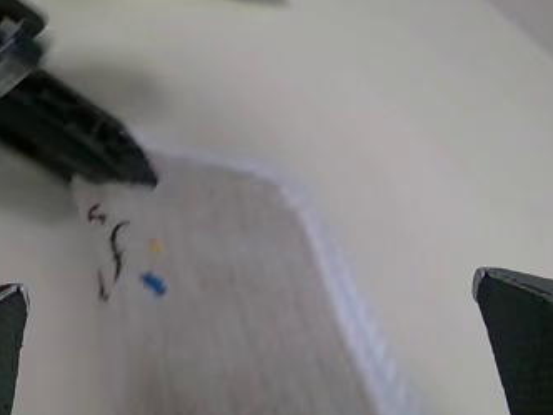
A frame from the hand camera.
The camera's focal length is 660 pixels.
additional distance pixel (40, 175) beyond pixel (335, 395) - 0.037 meters
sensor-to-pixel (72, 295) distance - 0.220 meters
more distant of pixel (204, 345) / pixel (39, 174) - pixel (39, 174)
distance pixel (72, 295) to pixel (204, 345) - 0.049 meters
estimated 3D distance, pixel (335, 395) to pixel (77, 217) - 0.117 meters
